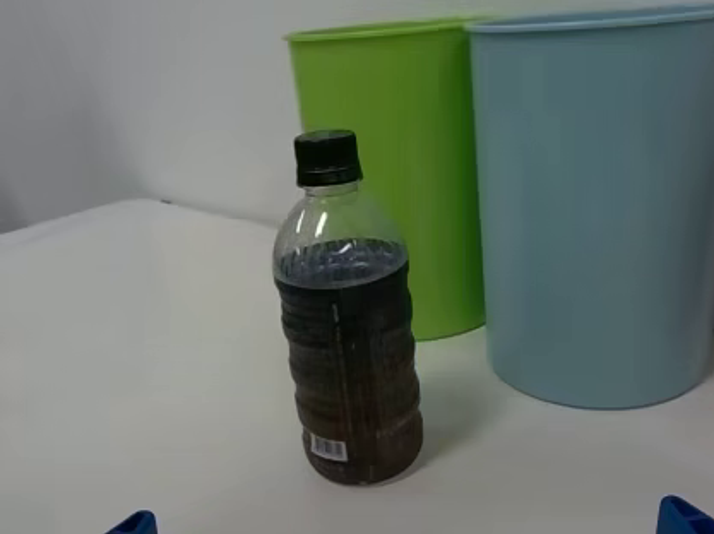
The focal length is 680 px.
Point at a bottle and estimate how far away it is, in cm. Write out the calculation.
Pixel: (350, 312)
Endpoints: (318, 133), (376, 484)
Size in pixels = sqrt((376 - 318)^2 + (484 - 133)^2) = 356 px
Actual size: about 18.4 cm
Depth = focal length * actual size / size in pixels = 680 * 18.4 / 356 = 35.1 cm
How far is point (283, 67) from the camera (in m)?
0.695
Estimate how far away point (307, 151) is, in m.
0.309
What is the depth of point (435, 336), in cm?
51.7
